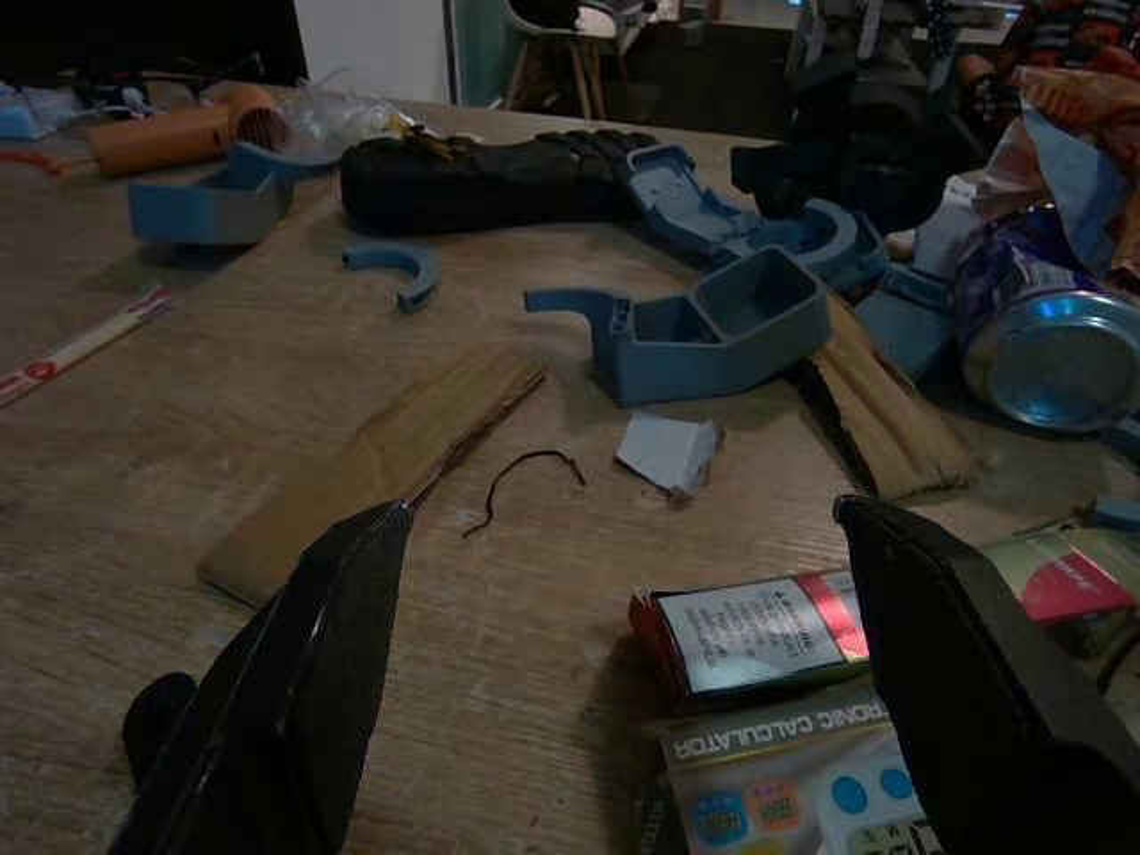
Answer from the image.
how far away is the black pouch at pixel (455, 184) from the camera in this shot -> Roughly 42.0 cm.
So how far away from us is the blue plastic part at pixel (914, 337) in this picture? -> Roughly 33.0 cm.
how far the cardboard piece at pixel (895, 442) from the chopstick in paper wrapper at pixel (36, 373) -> Roughly 35.8 cm.
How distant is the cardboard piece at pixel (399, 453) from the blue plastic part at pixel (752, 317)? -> Roughly 17.2 cm.
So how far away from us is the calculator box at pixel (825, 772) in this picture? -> Roughly 17.1 cm.
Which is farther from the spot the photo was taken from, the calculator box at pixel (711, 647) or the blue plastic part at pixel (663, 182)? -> The blue plastic part.
